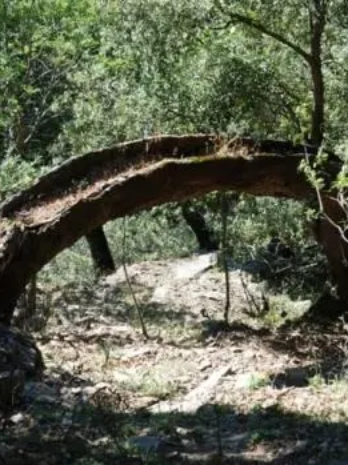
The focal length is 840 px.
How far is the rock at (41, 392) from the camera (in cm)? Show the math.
Edges: (22, 392), (59, 396)
Physical span ~ 32.7 cm
Apparent span = sqrt((59 - 22)**2 + (396 - 392)**2) = 37 px
Depth = focal length * physical span / apparent span = 840 * 32.7 / 37 = 742.4 cm
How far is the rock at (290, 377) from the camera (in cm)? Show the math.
Edges: (272, 379), (309, 376)
Physical span ~ 37.6 cm
Apparent span = sqrt((309 - 272)**2 + (379 - 376)**2) = 37 px
Depth = focal length * physical span / apparent span = 840 * 37.6 / 37 = 853.6 cm
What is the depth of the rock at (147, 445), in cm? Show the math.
Edges: (127, 443), (162, 443)
Physical span ~ 26.2 cm
Apparent span = 162 - 127 = 35 px
Depth = focal length * physical span / apparent span = 840 * 26.2 / 35 = 628.8 cm
